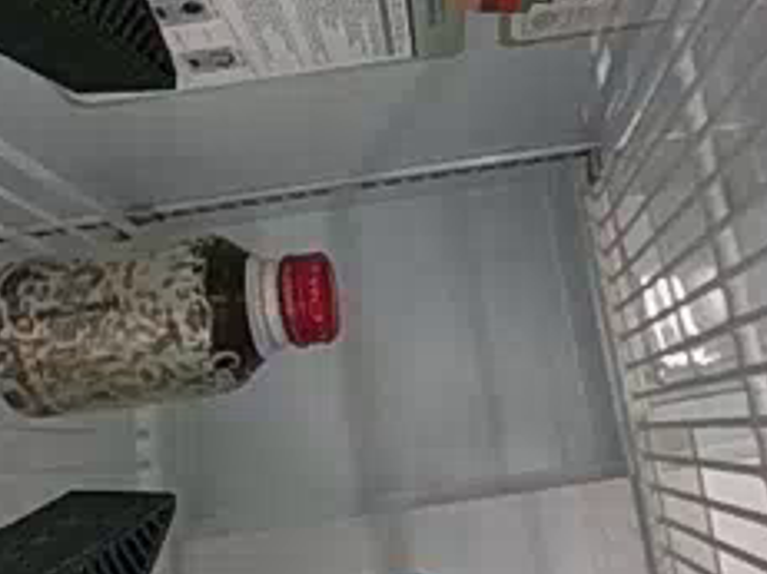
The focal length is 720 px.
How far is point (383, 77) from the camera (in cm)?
31.4
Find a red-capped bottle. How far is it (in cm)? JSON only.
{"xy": [151, 330], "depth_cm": 26.4}
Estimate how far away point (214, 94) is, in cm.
30.8
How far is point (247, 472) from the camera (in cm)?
42.3
